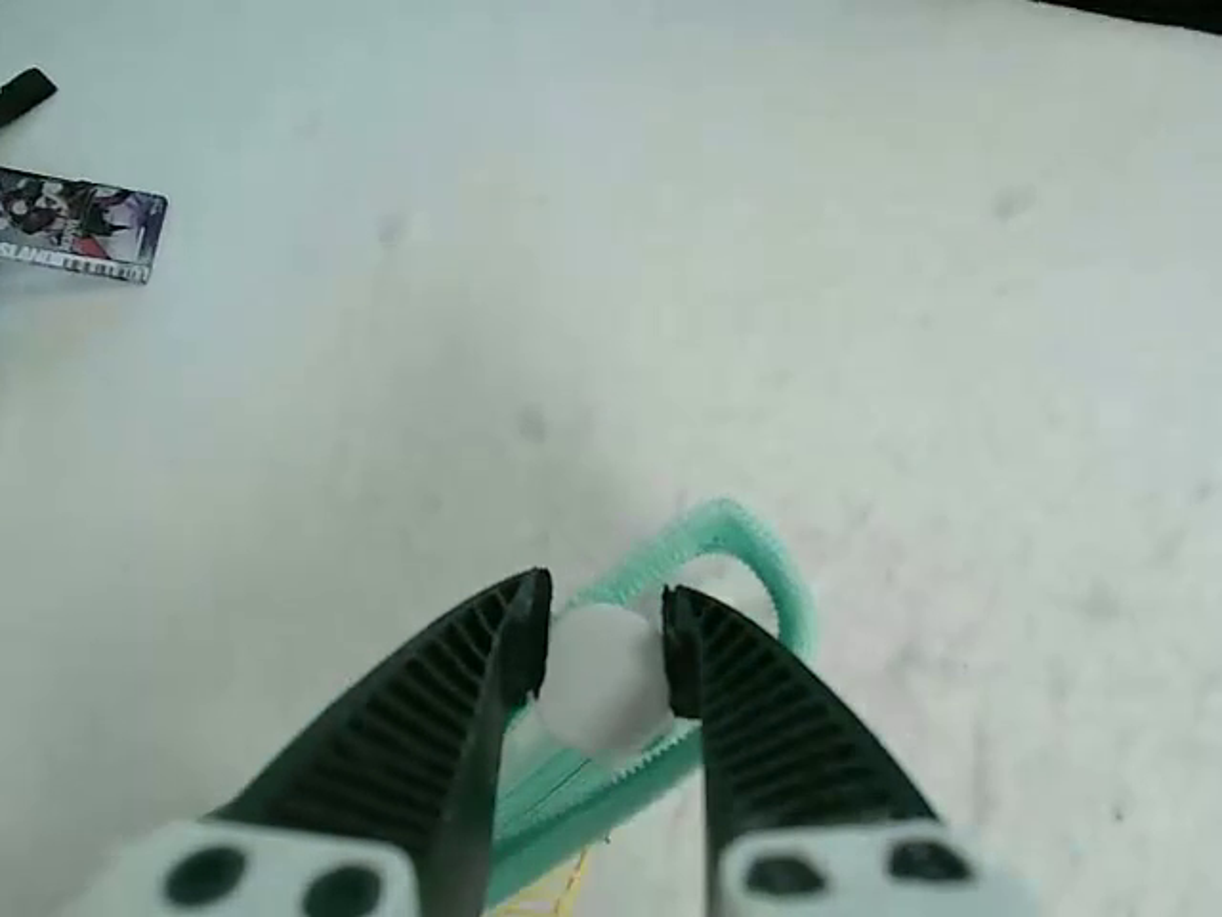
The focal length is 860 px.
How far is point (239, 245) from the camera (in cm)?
41.1
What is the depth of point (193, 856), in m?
0.071
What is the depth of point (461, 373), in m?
0.377
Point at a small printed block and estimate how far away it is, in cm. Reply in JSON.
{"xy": [77, 228], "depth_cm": 41.3}
